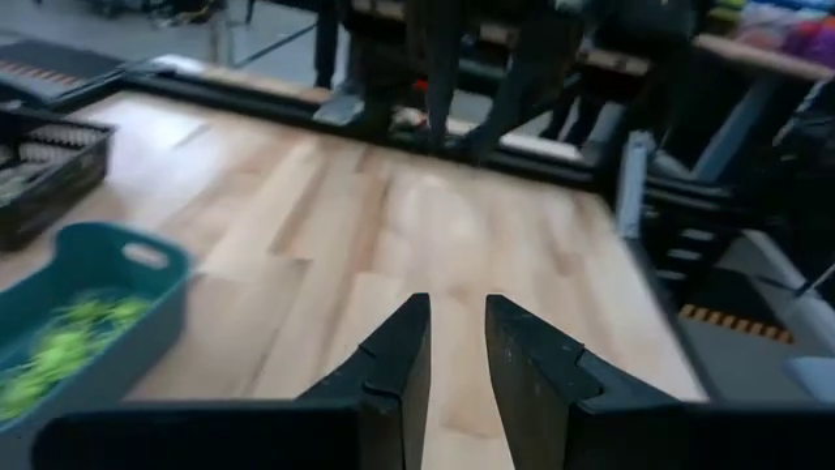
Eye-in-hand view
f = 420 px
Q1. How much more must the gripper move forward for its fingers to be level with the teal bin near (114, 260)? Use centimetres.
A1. 18.6

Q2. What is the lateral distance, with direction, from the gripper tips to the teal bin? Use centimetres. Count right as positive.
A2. -23.6

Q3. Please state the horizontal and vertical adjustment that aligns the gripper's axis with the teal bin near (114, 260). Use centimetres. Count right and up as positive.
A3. (-23.6, -6.4)

